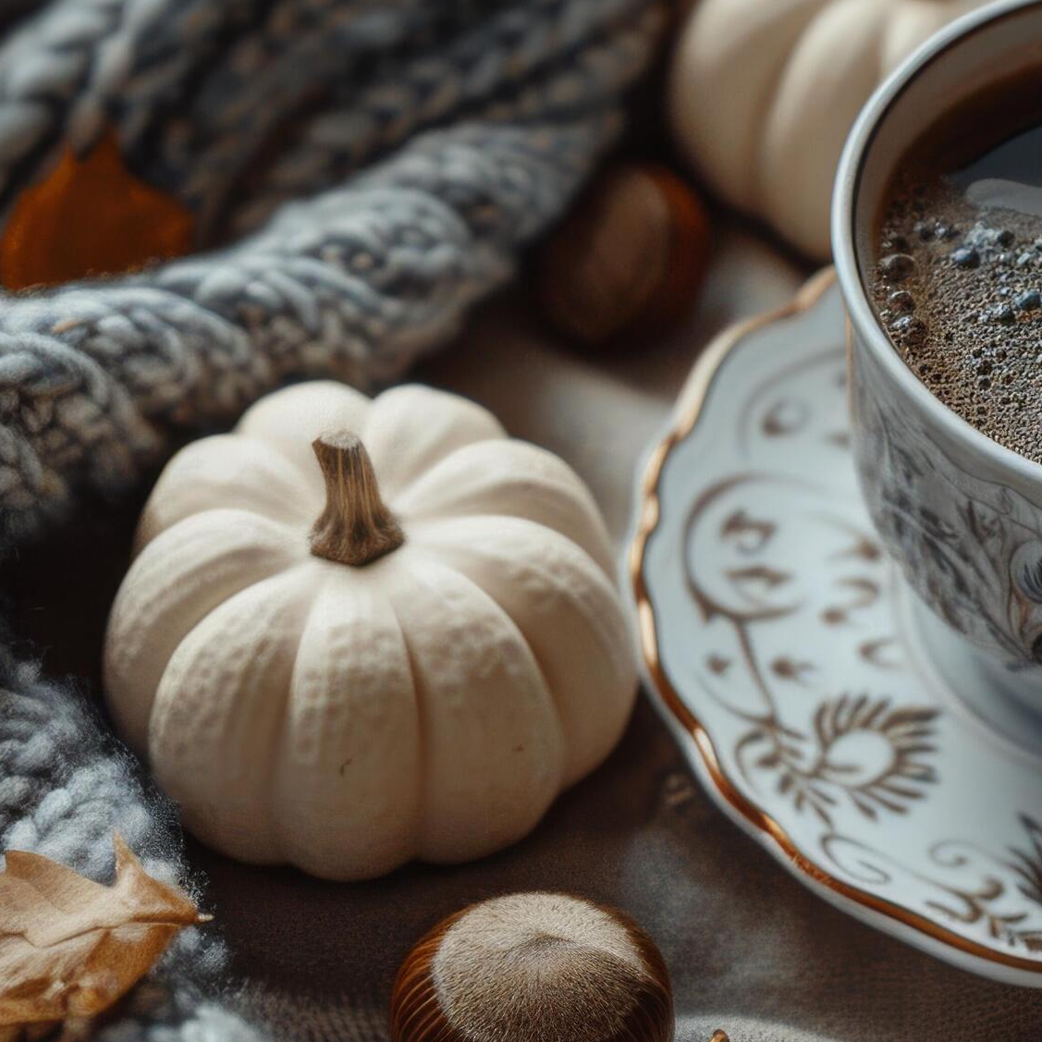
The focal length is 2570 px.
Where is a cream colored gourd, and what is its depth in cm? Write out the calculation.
Location: (366, 632)
Endpoints: (105, 643), (627, 621)
Span in the image = √((627 - 105)² + (643 - 621)²) = 522 px
Real span ≈ 7.3 cm
Depth = focal length × real span / span in the image = 2570 × 7.3 / 522 = 35.9 cm
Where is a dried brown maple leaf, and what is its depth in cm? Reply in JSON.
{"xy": [37, 948], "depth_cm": 31.5}
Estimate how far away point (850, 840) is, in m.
0.363
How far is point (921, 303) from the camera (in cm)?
35.9
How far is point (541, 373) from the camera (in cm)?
42.8
